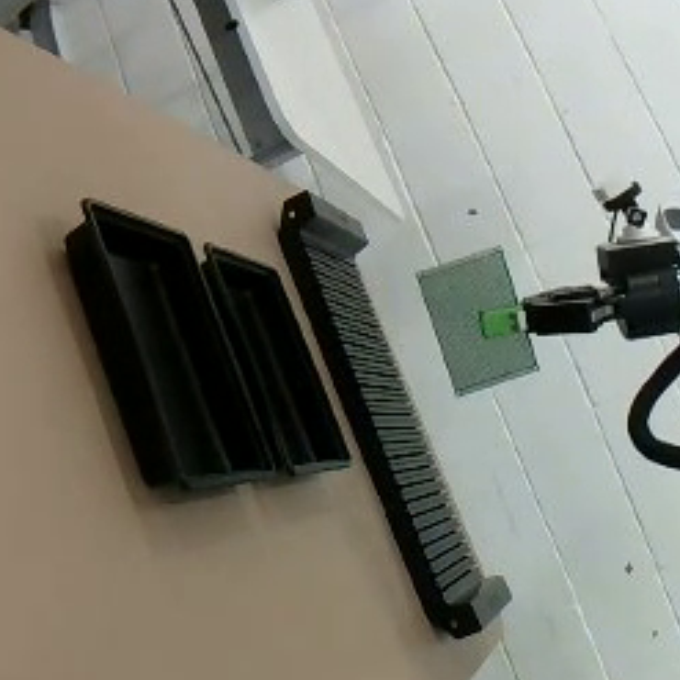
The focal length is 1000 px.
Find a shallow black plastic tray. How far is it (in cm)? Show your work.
Location: (298, 425)
Edges: (232, 254), (317, 469)
Size in the image = √((317 - 232)² + (469 - 254)²) = 231 px
Real size ≈ 18.5 cm
Distance = focal length · real size / size in the image = 1000 · 18.5 / 231 = 80.1 cm
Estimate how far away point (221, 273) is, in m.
0.751
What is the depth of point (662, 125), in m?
2.072
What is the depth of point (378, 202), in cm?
154.9
